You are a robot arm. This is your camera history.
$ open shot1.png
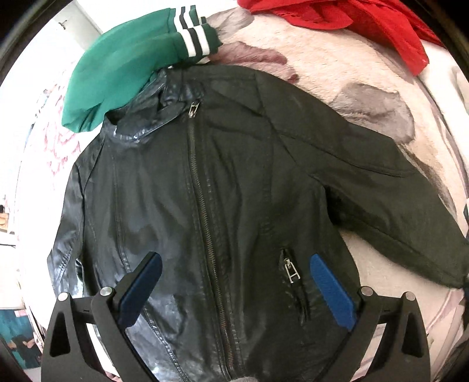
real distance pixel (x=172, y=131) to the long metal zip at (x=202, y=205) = 0.11 meters
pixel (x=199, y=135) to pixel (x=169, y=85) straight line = 0.11 meters
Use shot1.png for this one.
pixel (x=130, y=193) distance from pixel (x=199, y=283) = 0.15 meters
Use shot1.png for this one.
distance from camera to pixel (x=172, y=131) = 0.21 meters
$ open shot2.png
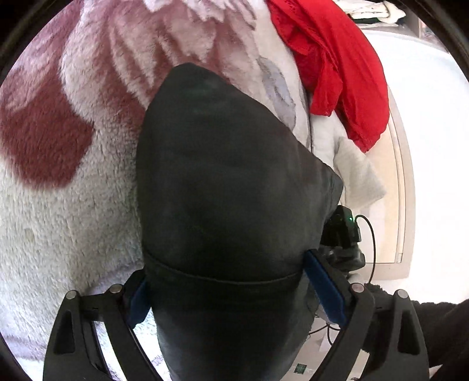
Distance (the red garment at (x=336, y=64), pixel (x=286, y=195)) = 0.60 meters
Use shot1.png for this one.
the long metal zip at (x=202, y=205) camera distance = 0.19 meters
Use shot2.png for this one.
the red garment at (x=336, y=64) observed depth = 0.37 meters
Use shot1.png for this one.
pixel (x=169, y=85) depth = 0.22 meters
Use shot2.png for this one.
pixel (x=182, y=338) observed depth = 0.07 meters
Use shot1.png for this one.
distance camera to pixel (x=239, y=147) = 0.19 meters
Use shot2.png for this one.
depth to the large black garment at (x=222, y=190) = 0.08 meters
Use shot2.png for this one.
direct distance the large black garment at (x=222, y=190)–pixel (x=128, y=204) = 0.08 meters
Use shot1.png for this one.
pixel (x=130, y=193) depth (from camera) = 0.21 meters
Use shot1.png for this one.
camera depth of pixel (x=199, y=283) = 0.18 meters
